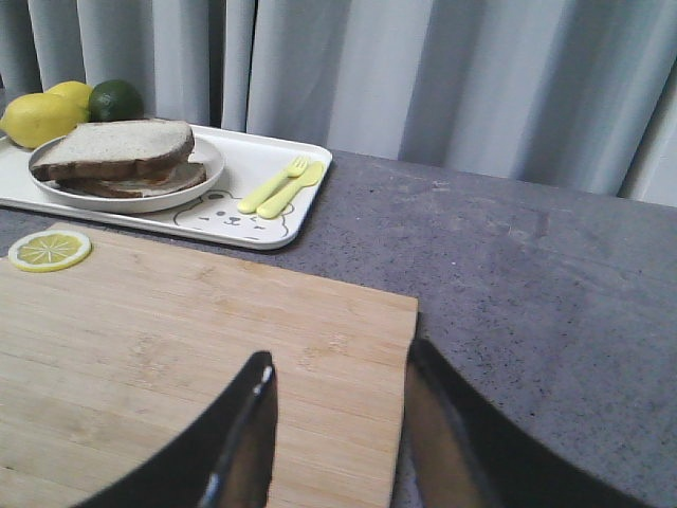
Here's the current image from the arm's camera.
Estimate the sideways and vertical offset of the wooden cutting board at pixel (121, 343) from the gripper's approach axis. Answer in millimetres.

147 mm to the left, 115 mm down

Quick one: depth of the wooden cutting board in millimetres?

349 mm

